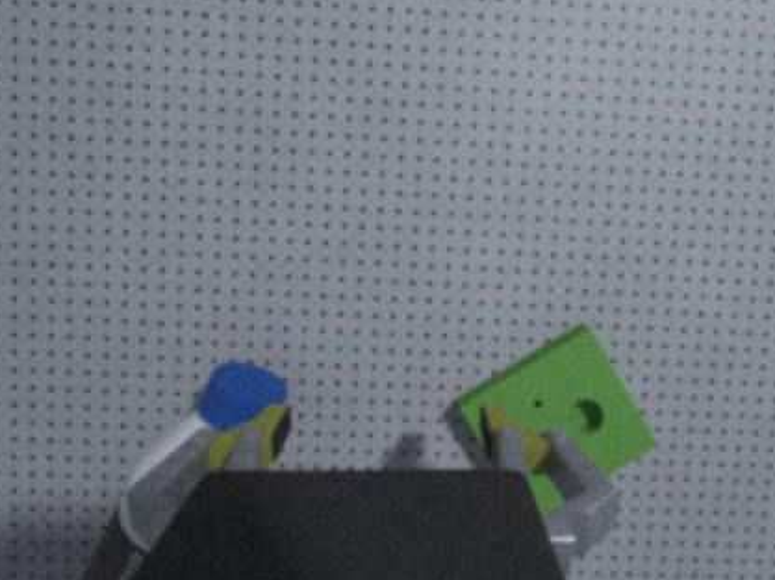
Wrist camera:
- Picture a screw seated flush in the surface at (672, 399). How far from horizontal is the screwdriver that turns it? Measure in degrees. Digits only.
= 90
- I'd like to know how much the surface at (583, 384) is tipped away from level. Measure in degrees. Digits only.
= 0
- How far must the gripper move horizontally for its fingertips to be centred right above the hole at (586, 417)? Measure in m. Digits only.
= 0.09
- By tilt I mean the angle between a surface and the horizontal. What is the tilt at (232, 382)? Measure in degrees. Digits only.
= 90
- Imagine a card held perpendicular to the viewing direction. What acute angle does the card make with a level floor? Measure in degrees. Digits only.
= 8
